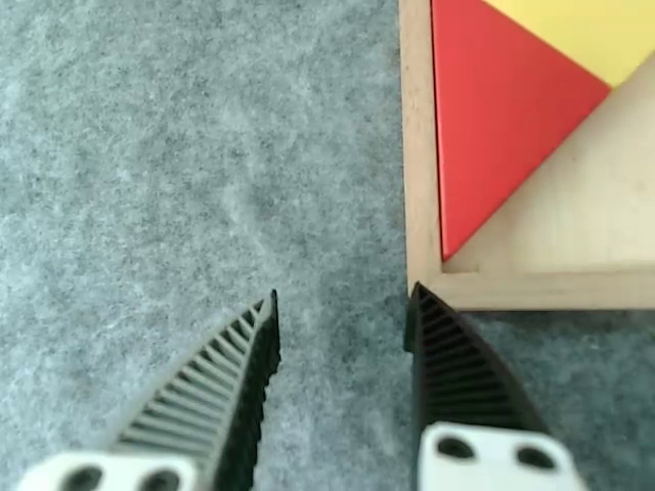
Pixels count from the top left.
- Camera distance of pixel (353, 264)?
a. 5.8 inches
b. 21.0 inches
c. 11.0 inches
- a
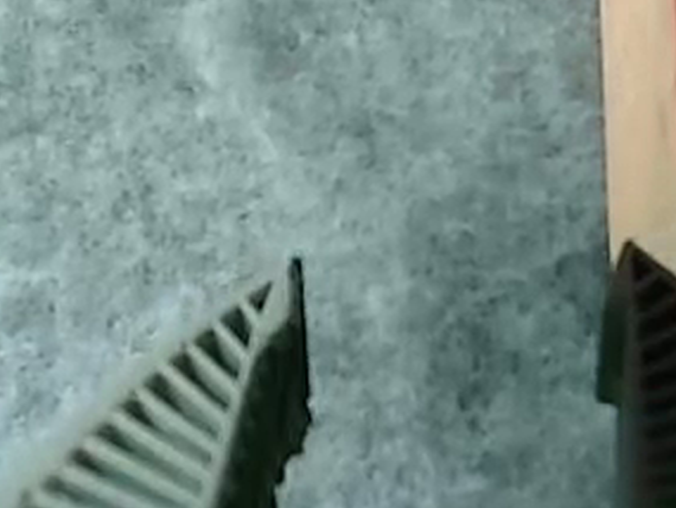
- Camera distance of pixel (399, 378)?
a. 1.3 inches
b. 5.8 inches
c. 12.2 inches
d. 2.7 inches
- b
